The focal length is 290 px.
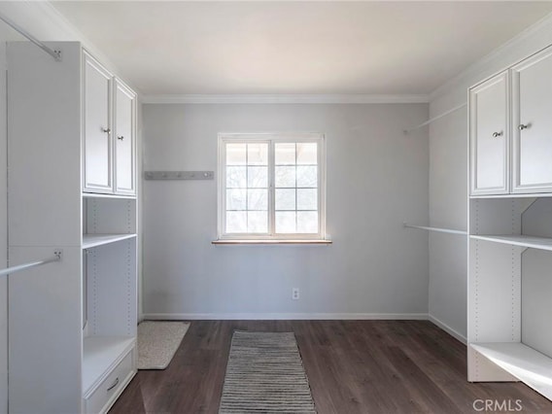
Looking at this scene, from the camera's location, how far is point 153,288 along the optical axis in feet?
10.6

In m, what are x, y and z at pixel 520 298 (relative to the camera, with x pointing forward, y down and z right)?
(2.07, 0.66, 1.76)

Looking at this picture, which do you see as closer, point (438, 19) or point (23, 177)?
point (23, 177)

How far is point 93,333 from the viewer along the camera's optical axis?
2.19 m

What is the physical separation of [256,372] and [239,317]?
3.44 feet

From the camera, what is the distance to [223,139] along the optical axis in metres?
3.31

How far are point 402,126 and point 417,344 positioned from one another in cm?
226

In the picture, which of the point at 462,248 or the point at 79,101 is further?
the point at 462,248

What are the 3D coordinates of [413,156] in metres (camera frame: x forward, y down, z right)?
(3.26, -0.57, 1.55)

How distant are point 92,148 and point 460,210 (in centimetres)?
300

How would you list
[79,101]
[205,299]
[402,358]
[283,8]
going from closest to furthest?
[79,101], [283,8], [402,358], [205,299]

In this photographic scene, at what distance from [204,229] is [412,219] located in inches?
92.3

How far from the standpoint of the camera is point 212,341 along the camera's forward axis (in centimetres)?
271

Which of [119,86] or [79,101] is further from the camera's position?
[119,86]

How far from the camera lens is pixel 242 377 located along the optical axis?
7.04 feet

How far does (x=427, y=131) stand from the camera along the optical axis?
3.27 metres

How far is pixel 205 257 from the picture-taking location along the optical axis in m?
3.24

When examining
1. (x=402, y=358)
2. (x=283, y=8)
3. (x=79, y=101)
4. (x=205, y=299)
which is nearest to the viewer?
(x=79, y=101)

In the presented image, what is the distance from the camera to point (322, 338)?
278 cm

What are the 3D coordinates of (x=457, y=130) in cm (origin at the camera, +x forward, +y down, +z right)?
(280, -74, 176)

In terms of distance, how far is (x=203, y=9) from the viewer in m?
1.81

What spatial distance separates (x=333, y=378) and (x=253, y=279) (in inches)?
54.2

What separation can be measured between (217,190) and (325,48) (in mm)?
1785
